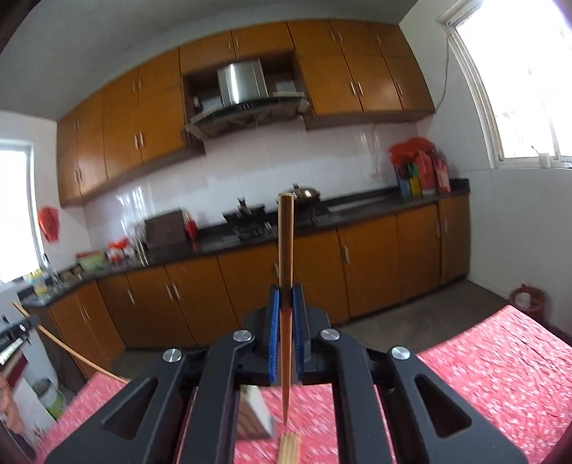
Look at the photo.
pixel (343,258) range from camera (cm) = 137
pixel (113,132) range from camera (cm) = 134
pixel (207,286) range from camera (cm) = 136
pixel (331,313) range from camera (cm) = 144
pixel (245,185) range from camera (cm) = 182
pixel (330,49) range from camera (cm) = 132
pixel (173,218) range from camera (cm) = 178
